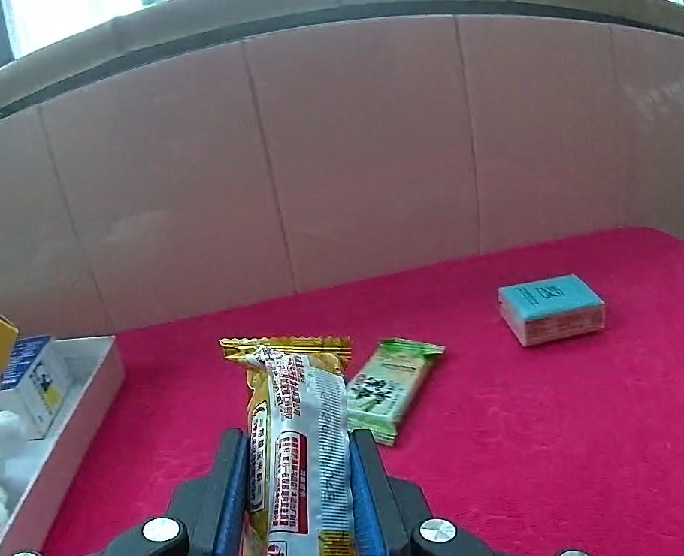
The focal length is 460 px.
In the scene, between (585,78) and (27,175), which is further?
(585,78)

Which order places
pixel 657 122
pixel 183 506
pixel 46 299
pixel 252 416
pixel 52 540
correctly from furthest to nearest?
pixel 657 122, pixel 46 299, pixel 52 540, pixel 252 416, pixel 183 506

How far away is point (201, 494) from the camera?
0.284 ft

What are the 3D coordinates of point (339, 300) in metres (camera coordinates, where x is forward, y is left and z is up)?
(0.433, 0.002, -0.021)

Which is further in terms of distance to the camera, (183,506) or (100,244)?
(100,244)

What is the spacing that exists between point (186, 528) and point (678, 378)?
0.329 meters

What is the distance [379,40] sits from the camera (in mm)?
380

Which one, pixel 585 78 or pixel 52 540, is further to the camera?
pixel 585 78

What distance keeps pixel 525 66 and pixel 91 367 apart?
500 millimetres

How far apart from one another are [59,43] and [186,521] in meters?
0.459

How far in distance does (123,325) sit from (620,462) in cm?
45.5

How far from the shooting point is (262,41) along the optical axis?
365mm

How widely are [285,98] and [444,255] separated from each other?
0.728 feet

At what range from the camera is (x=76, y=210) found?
0.389m

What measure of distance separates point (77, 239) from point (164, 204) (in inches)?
3.83

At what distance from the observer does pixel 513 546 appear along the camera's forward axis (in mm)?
186

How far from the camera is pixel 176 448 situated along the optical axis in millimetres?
280

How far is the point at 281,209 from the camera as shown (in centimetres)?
42.6

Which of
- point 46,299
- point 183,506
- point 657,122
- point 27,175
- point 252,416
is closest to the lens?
point 183,506

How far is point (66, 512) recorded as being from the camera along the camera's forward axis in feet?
0.753

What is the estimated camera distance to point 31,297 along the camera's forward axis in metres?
0.411

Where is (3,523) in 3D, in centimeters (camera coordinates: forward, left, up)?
(19.0, 19.8, -14.2)

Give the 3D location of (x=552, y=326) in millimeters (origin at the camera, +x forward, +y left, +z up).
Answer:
(317, -157, -33)
